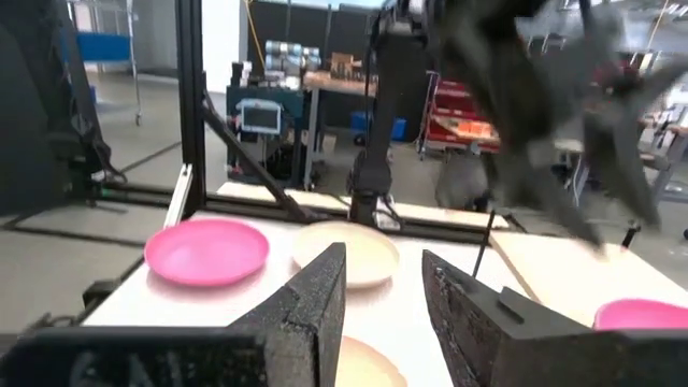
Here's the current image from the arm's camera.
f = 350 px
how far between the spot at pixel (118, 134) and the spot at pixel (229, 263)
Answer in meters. 3.556 meters
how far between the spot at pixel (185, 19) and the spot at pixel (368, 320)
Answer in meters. 0.562 meters
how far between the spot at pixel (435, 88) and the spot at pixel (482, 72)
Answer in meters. 3.420 meters
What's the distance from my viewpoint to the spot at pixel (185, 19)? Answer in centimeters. 57.6 centimeters
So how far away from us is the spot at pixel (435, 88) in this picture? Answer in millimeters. 3436 millimeters
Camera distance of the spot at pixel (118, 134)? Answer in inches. 133.5 inches
